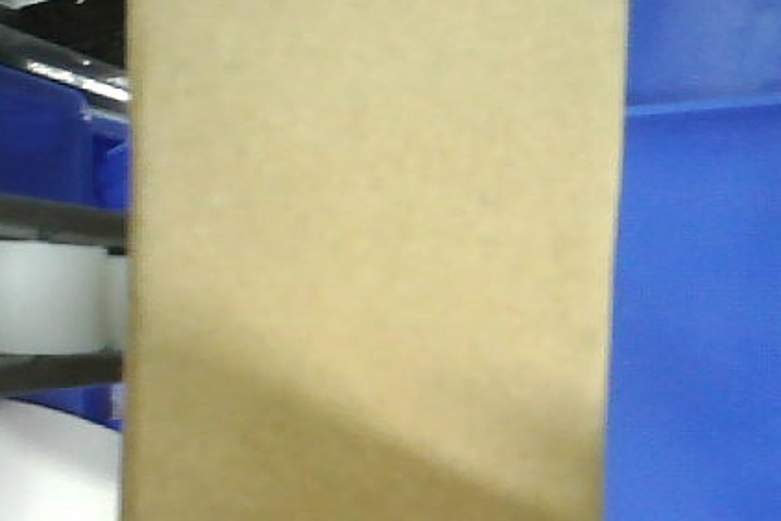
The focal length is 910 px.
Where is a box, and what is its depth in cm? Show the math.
Pixel: (372, 385)
Edges: (130, 397), (604, 408)
Apparent size = √((604 − 130)² + (408 − 397)²) = 474 px
Real size ≈ 4.5 cm
Distance = focal length × real size / apparent size = 910 × 4.5 / 474 = 8.6 cm
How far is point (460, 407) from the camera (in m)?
0.086
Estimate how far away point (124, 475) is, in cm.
8.9
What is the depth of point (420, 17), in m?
0.086
